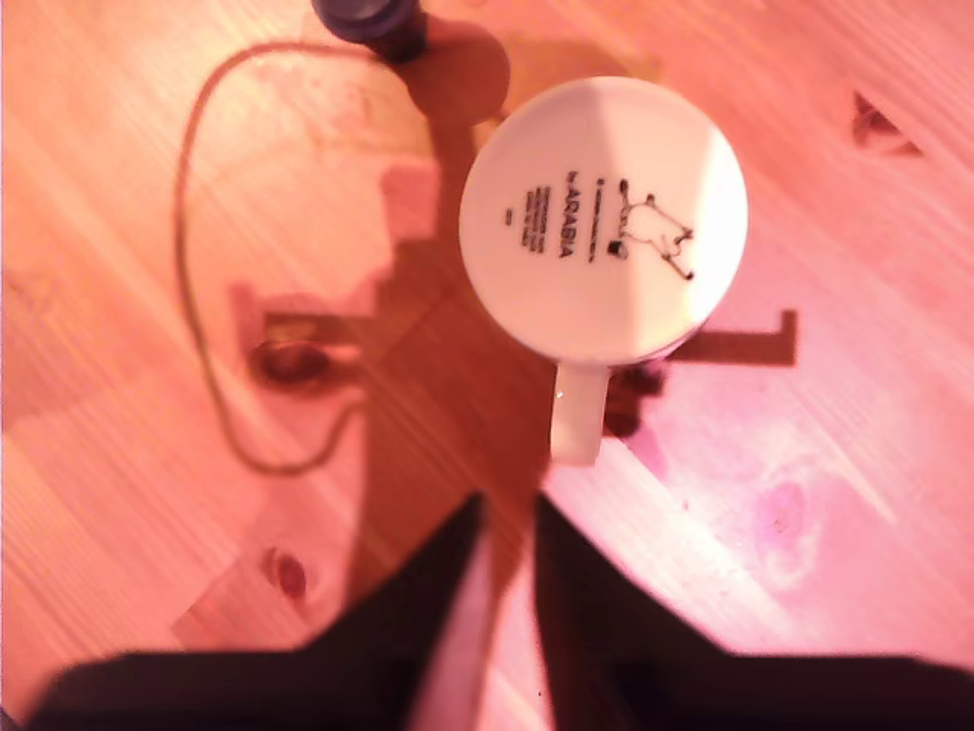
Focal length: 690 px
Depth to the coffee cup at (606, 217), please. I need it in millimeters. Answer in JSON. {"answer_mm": 170}
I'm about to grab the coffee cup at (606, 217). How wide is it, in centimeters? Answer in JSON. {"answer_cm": 6.9}
